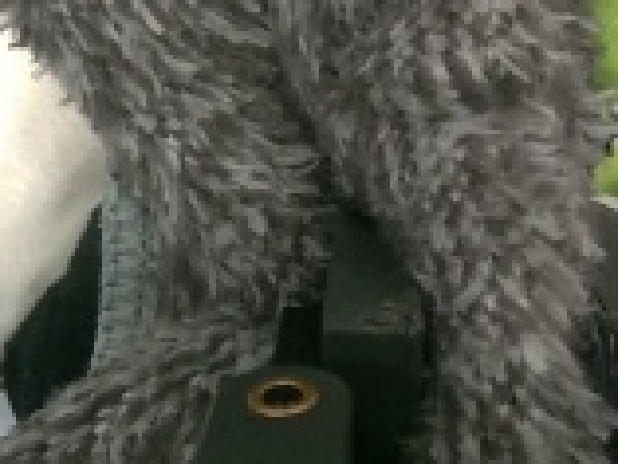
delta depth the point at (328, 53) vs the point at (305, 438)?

26 mm

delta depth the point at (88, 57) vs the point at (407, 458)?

24 mm

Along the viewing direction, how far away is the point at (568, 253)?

81 mm

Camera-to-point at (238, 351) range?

99 mm

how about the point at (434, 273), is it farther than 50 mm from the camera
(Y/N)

Y

